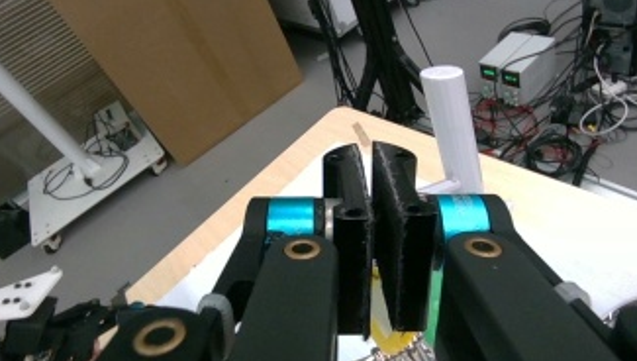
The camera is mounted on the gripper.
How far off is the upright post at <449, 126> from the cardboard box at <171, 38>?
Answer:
1.65 meters.
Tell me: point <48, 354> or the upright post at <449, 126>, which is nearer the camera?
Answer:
The upright post at <449, 126>.
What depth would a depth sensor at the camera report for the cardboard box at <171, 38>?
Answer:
1.64 meters.
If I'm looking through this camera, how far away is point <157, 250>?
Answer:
1.59 meters.
